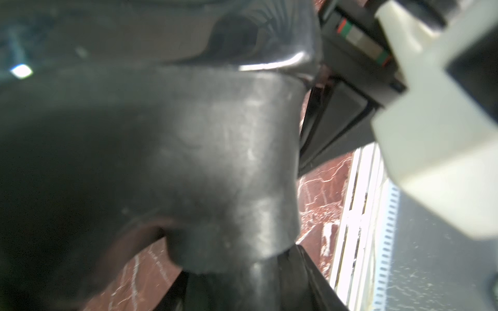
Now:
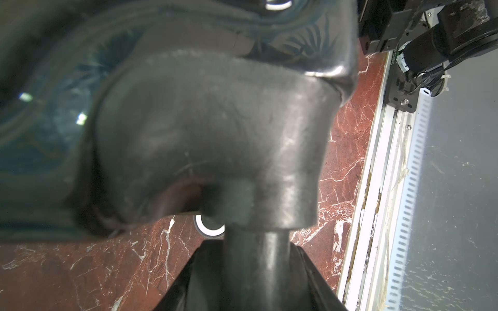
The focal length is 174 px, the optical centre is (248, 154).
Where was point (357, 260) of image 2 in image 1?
[344, 263]
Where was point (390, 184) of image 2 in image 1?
[376, 183]
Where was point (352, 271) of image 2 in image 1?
[340, 275]
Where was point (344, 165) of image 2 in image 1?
[332, 164]
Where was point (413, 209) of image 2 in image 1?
[397, 208]
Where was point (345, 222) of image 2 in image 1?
[333, 224]
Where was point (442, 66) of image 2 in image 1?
hidden
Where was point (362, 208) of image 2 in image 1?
[350, 209]
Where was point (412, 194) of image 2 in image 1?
[396, 193]
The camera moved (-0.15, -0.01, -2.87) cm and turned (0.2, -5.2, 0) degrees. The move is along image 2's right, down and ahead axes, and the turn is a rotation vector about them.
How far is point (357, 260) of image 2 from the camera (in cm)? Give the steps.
Match in image 1: (344, 263)
Lens distortion: small, but non-square pixels can throw off triangulation
Depth: about 32.1 cm
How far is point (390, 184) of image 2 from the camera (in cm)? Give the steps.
Match in image 1: (376, 183)
Lens distortion: small
Corrected for the turn = (376, 183) rotated by (-0.2, 5.2, 0) degrees = (402, 186)
Shift in x = 402 - 390 = 12 px
Pixels from centre = 402 - 248 = 154 px
Depth = (focal length * move right - pixels from centre * move ahead) / shift = (174 * (-0.15) - 154 * (-2.87)) / 12 = (-26.1 - (-441.98)) / 12 = 415.88 / 12 = 34.7 cm
